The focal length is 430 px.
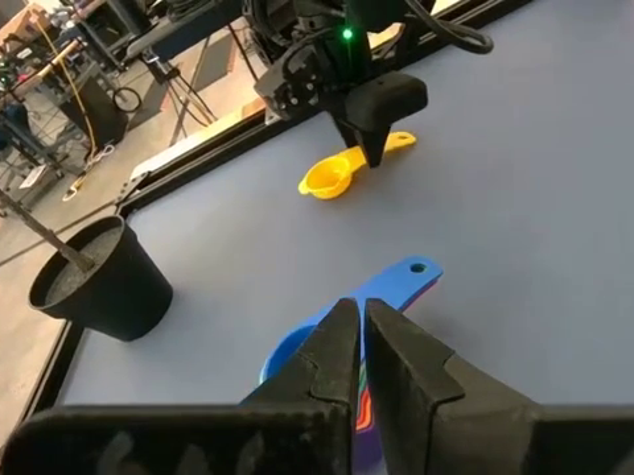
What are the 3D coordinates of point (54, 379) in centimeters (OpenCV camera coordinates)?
(-29.6, 16.1, 48.1)

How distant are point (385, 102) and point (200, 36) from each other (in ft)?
2.579

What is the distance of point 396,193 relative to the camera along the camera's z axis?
42.4 cm

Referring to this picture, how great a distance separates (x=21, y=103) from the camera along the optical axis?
4.466 metres

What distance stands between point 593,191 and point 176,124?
4.193 metres

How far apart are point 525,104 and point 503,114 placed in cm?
2.1

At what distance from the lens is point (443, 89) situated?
1.681 ft

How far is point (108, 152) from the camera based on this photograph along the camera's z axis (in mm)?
4520

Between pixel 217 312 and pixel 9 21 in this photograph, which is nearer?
pixel 217 312

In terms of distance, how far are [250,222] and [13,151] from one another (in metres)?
5.639

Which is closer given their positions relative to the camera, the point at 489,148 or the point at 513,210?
the point at 513,210

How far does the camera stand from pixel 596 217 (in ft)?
0.987

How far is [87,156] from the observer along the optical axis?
4.658m

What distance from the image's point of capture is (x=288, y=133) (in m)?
0.629

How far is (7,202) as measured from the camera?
0.392 meters

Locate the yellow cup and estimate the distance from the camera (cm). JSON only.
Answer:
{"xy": [329, 177], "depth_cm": 46.7}

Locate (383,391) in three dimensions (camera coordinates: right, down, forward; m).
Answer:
(0.013, 0.029, 0.081)

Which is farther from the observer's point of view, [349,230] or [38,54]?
[38,54]
